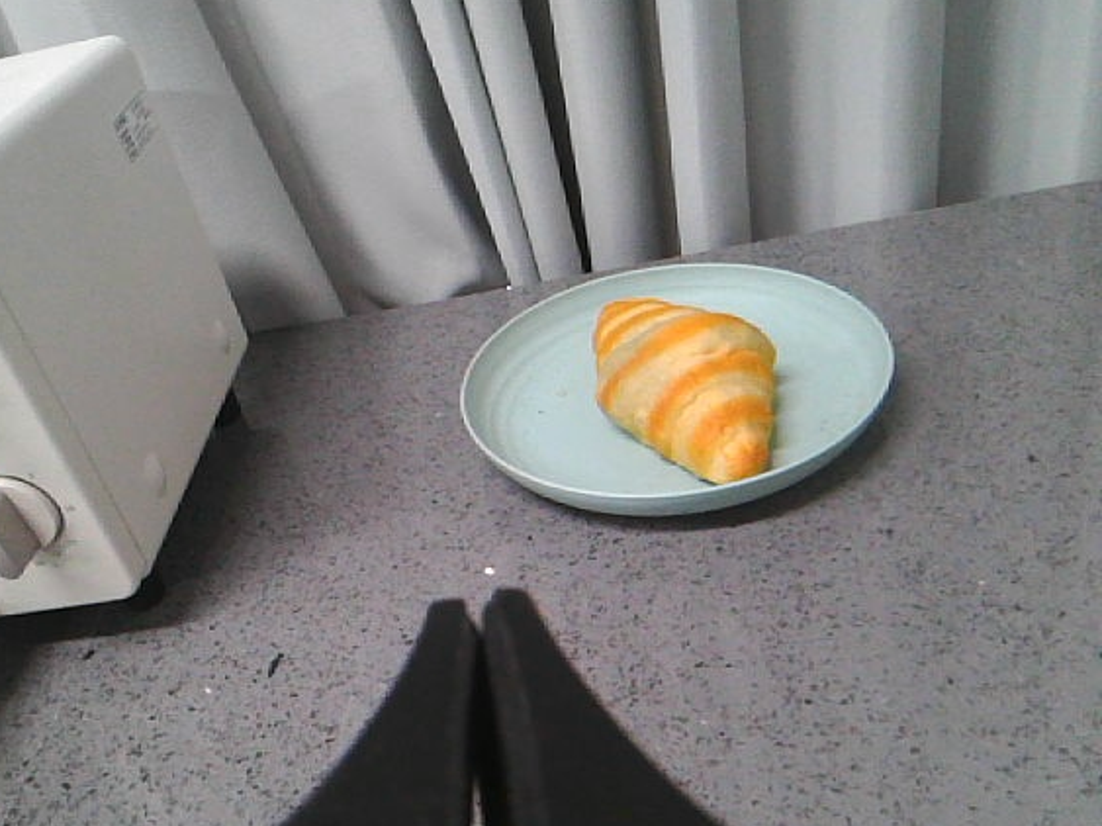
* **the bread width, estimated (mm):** 78
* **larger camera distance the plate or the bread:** plate
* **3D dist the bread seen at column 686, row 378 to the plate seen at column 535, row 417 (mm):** 94
